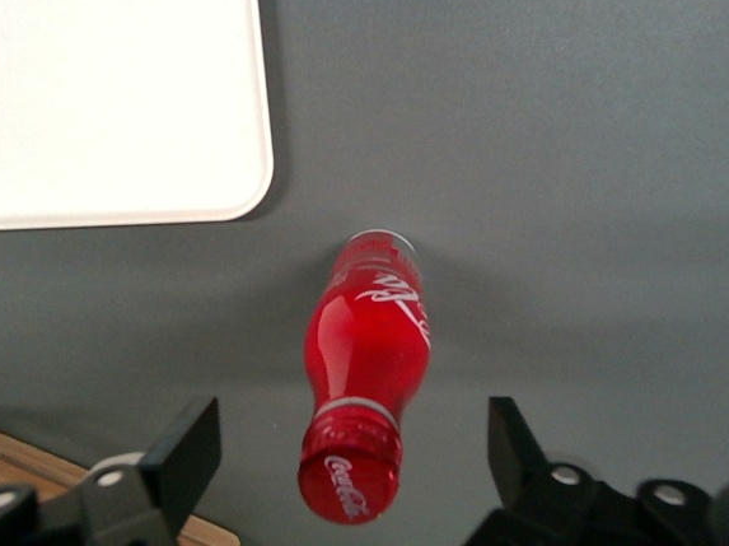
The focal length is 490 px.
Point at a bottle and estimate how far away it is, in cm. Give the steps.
Position in the image: (368, 330)
Opposite edges: (306, 363), (416, 390)
Size in the image = √((416 − 306)² + (390 − 363)²) = 113 px
Actual size ≈ 3.9 cm
Depth = focal length × actual size / size in the image = 490 × 3.9 / 113 = 16.9 cm
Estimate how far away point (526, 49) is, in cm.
27.2
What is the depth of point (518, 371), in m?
0.32
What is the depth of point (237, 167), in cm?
28.6
